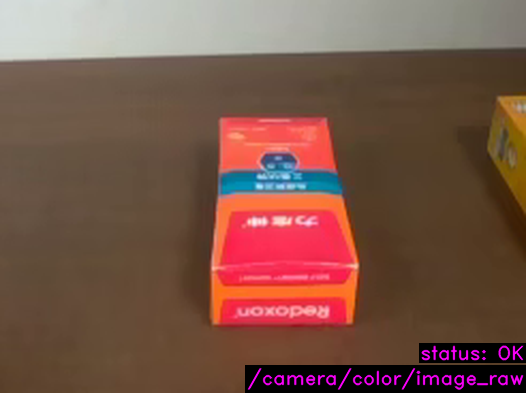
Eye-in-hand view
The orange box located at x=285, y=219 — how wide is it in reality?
It measures about 2.5 inches.
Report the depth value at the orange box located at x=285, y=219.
13.7 inches.
